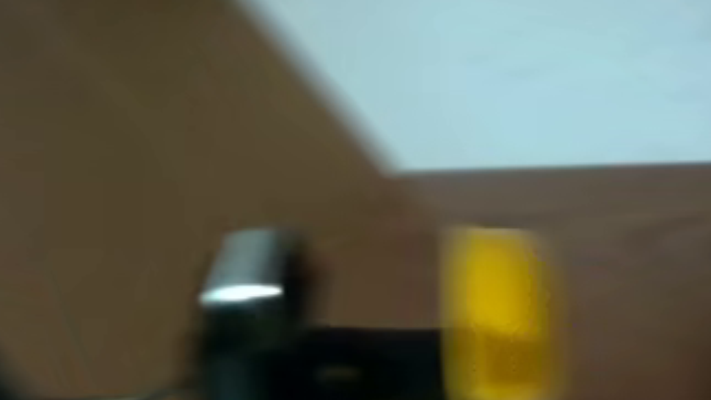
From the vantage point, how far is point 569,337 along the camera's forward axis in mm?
599

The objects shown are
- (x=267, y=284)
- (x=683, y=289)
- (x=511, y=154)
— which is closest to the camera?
(x=267, y=284)

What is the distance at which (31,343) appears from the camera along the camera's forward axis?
2.869ft

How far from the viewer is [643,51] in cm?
58.9

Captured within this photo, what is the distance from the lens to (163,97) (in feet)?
3.091

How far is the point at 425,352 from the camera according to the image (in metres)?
0.261

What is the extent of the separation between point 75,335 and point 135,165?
214 millimetres

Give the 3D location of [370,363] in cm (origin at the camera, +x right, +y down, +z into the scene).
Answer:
(0.7, 6.0, 26.0)

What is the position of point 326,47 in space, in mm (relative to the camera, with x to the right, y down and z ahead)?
(-32, -195, 935)

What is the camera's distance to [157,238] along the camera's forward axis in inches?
37.06

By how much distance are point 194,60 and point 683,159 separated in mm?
619

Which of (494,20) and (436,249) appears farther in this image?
(436,249)

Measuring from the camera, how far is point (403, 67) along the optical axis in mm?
848

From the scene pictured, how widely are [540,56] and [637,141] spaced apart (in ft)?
0.422

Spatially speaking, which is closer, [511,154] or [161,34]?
[511,154]

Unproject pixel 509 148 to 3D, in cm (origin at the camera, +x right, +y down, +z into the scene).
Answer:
(18.5, -6.1, 83.3)

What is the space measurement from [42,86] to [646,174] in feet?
2.222

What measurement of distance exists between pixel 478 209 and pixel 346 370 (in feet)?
2.016

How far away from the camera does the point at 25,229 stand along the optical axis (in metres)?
0.868

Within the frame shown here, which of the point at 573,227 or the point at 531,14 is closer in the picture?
the point at 531,14

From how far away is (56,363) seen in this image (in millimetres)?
888

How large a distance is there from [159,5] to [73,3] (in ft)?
0.323

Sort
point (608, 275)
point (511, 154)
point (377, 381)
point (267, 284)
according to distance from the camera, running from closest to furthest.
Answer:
point (377, 381) → point (267, 284) → point (608, 275) → point (511, 154)
